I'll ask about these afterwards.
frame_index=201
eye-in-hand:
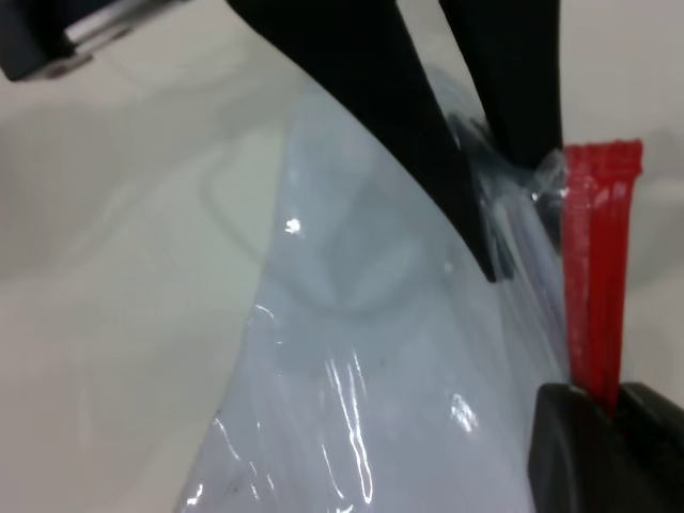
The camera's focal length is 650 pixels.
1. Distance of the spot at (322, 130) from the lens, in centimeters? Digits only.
33
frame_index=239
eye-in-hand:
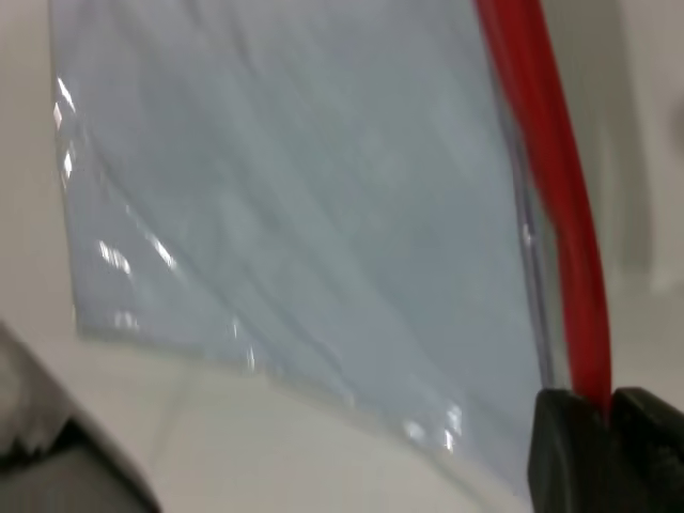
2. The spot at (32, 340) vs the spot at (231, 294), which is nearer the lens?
spot at (231, 294)
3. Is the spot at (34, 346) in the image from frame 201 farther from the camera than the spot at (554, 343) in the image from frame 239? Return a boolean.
True
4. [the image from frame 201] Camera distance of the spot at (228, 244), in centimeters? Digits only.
33
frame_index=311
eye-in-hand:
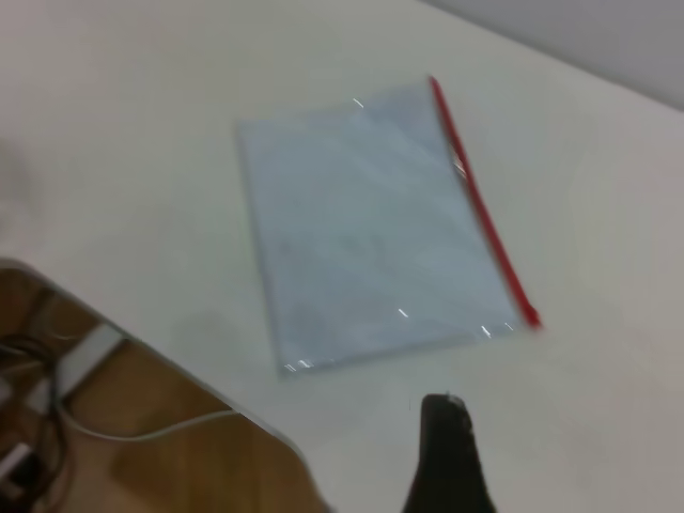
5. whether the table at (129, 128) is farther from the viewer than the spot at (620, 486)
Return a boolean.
True
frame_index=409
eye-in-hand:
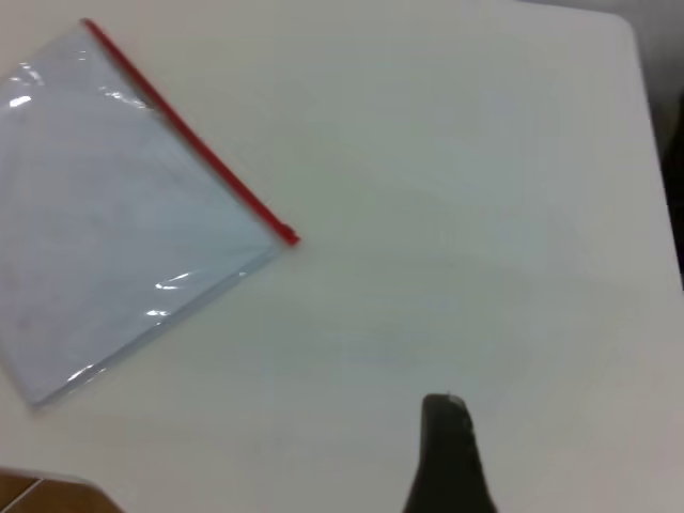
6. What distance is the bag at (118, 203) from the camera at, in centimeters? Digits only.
56
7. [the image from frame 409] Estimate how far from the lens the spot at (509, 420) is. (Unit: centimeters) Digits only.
48
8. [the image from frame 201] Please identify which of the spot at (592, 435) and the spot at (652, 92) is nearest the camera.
spot at (592, 435)
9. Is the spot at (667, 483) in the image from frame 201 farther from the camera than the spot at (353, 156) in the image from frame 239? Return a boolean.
False
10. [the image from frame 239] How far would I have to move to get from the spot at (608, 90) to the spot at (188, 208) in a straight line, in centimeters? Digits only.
15
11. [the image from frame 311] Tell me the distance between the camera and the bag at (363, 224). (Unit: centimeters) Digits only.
64
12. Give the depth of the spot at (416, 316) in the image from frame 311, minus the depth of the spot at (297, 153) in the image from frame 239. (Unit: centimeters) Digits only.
36
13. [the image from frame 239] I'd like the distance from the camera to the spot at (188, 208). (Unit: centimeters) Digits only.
25
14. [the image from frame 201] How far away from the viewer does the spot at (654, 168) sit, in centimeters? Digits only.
27
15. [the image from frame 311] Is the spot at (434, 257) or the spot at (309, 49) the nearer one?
spot at (434, 257)
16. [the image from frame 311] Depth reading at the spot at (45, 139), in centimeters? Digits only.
69
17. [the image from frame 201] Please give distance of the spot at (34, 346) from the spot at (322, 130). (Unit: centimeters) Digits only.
19
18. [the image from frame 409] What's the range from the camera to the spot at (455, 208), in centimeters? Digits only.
58
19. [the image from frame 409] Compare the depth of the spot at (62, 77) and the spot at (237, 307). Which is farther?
spot at (62, 77)
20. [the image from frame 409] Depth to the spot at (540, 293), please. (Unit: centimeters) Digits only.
54
